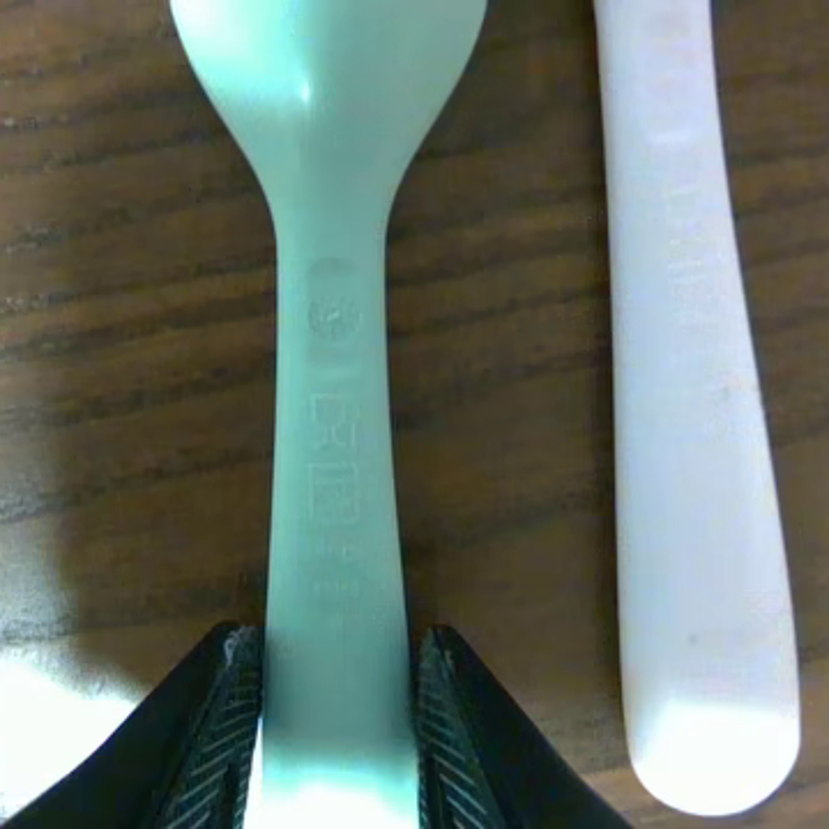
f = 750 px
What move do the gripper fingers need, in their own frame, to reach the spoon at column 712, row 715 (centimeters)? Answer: 4.8 cm right, 0.2 cm down and 0.3 cm back
